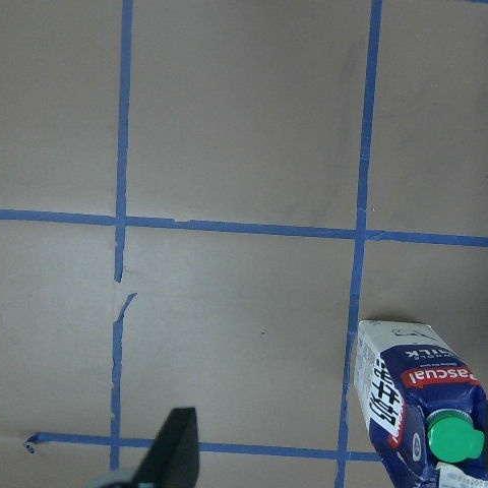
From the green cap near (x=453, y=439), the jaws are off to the left as seen in the photo.
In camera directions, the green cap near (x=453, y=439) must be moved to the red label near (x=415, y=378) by 2.0 centimeters left, 3.3 centimeters up and 2.3 centimeters forward.
